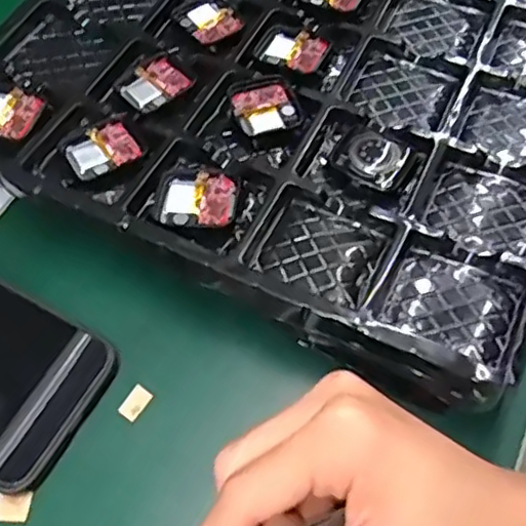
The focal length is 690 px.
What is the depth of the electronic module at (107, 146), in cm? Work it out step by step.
Edge pixels: (69, 166), (135, 137)
True size ~ 3.9 cm
Size in pixels = sqrt((135 - 69)**2 + (166 - 137)**2) = 72 px
Depth = focal length * true size / size in pixels = 690 * 3.9 / 72 = 37.4 cm
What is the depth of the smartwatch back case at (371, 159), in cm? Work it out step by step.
Edge pixels: (333, 151), (401, 181)
True size ~ 4.0 cm
Size in pixels = sqrt((401 - 333)**2 + (181 - 151)**2) = 74 px
Depth = focal length * true size / size in pixels = 690 * 4.0 / 74 = 37.3 cm
